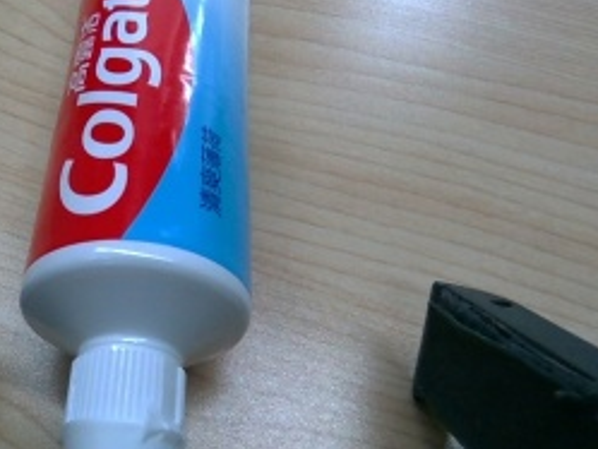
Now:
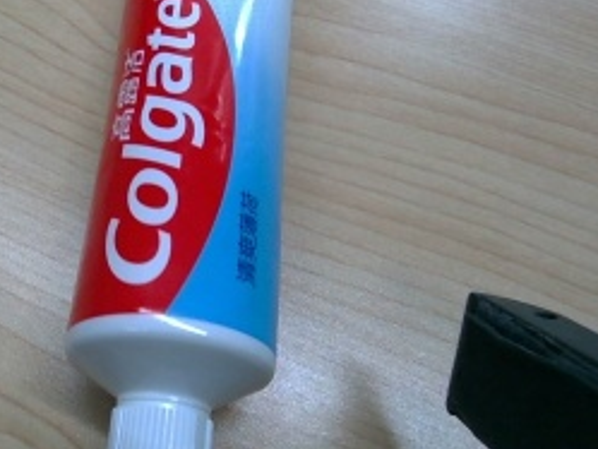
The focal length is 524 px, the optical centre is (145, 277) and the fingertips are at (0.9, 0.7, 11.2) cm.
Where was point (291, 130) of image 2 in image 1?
[257, 103]
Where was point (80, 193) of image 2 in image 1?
[42, 171]
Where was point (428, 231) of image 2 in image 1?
[405, 192]
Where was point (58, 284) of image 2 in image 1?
[16, 258]
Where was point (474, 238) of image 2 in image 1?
[453, 197]
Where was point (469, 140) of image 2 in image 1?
[439, 107]
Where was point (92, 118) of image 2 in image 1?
[53, 101]
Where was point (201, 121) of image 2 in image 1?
[157, 64]
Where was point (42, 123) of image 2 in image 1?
[3, 109]
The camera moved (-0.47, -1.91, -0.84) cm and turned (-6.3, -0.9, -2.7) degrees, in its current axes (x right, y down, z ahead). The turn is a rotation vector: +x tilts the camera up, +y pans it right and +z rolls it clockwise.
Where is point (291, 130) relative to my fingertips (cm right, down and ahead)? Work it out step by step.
Same point in image 1: (257, 103)
Lens distortion: small
With the camera's turn undone = (257, 103) rotated by (6.3, 0.9, 2.7) degrees = (281, 42)
Shift in y = 42 - 130 = -88 px
Pixels from centre = 42 - 277 = -235 px
Depth = (focal length · move down - pixels from centre · move ahead) / shift = (524 · (-1.91) - (-235) · (-0.84)) / (-88) = (-1000.84 - 197.4) / (-88) = -1198.24 / (-88) = 13.6 cm
Right of the camera = (x - centre x) · depth / focal length = (291 - 145) · 13.6 / 524 = 3.8 cm
Down from the camera = (y - centre y) · depth / focal length = (130 - 277) · 13.6 / 524 = -3.8 cm
Offset = (right, down, depth) - fingertips = (3.8, -3.8, 13.6) - (0.9, 0.7, 11.2) = (2.9, -4.5, 2.4) cm
If I closed now, would that point be between the fingertips? no
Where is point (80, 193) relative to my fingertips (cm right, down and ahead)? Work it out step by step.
Same point in image 1: (42, 171)
Lens distortion: small
With the camera's turn undone = (42, 171) rotated by (6.3, 0.9, 2.7) degrees = (54, 105)
Shift in y = 105 - 193 = -88 px
Pixels from centre = 105 - 277 = -172 px
Depth = (focal length · move down - pixels from centre · move ahead) / shift = (524 · (-1.91) - (-172) · (-0.84)) / (-88) = (-1000.84 - 144.48) / (-88) = -1145.32 / (-88) = 13.0 cm
Right of the camera = (x - centre x) · depth / focal length = (80 - 145) · 13.0 / 524 = -1.6 cm
Down from the camera = (y - centre y) · depth / focal length = (193 - 277) · 13.0 / 524 = -2.1 cm
Offset = (right, down, depth) - fingertips = (-1.6, -2.1, 13.0) - (0.9, 0.7, 11.2) = (-2.5, -2.8, 1.8) cm
If I closed now, would that point be between the fingertips? no
